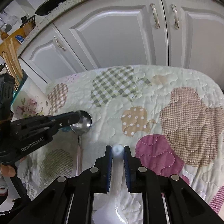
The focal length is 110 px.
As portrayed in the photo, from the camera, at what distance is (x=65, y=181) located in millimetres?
61

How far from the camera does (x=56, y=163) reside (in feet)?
0.56

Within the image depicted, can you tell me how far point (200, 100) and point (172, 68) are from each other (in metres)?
0.09

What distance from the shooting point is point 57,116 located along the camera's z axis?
0.16m

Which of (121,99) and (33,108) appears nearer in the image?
(121,99)

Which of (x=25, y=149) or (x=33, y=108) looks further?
(x=33, y=108)

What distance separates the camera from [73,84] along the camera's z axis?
27.0 cm

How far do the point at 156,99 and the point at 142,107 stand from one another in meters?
0.03

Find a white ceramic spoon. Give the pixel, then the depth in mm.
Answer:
[117,172], 129 mm

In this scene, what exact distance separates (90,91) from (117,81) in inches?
2.48

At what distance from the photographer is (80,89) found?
246 mm

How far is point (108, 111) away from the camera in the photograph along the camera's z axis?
0.605 ft

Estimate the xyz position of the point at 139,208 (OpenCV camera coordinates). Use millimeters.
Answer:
(36, 123, 91)

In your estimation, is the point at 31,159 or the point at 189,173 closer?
the point at 189,173

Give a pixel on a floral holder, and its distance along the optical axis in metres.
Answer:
(28,101), 0.195 metres

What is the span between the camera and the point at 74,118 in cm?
17.2

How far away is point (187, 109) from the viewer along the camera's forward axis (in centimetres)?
13.4

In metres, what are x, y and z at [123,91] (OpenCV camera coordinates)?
(0.021, -0.039, 0.194)

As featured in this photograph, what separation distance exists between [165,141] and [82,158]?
0.427 ft
